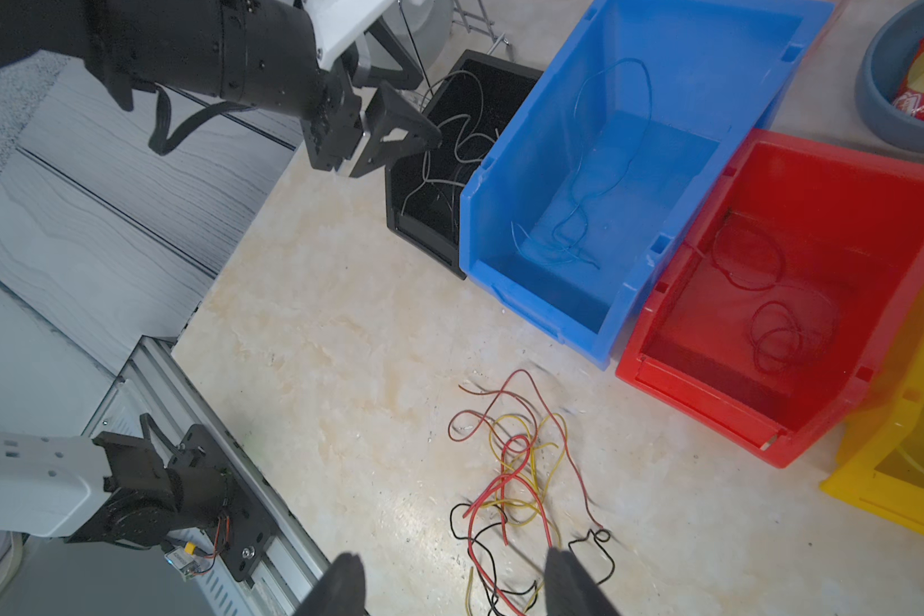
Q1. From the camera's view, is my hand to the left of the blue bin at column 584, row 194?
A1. yes

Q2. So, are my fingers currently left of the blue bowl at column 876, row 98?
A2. yes

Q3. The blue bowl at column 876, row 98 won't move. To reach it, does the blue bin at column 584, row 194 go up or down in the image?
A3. up

